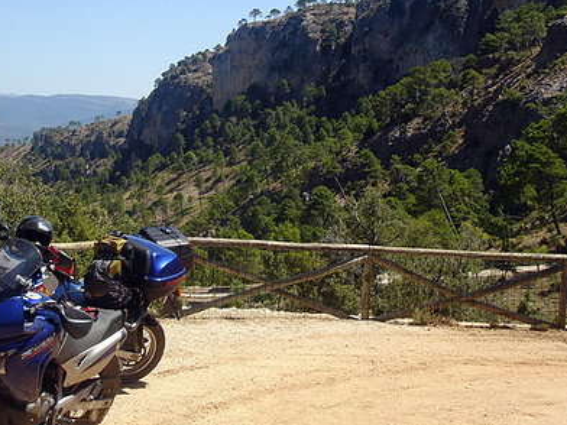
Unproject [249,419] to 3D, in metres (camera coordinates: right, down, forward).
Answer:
(-0.26, 1.55, 5.61)

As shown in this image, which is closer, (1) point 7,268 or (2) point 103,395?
(1) point 7,268

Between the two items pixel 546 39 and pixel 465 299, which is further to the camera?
pixel 546 39

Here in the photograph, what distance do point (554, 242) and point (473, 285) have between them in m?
33.2

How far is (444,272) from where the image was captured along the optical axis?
12680mm

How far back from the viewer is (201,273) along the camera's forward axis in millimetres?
14037

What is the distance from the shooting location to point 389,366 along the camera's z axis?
7329 mm

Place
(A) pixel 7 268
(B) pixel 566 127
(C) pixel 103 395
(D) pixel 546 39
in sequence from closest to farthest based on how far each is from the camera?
(A) pixel 7 268 < (C) pixel 103 395 < (B) pixel 566 127 < (D) pixel 546 39

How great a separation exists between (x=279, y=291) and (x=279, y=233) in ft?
173

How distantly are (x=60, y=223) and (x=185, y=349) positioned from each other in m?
18.2

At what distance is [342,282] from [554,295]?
526cm

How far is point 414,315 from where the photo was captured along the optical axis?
939 centimetres

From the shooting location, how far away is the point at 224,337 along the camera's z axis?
8.21 meters

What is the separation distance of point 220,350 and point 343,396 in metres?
1.78

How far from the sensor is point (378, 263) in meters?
9.27

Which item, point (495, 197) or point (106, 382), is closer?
point (106, 382)

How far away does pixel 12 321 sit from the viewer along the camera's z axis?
155 inches

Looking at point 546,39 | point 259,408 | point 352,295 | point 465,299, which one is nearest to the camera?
point 259,408

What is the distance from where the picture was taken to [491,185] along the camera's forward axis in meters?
68.4

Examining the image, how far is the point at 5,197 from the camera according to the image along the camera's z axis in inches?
784

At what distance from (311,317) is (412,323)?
4.09ft

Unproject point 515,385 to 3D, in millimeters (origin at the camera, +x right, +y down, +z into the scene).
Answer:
(2080, 1546, 6876)

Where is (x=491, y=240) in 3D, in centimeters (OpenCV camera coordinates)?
(1327, 176, 4837)
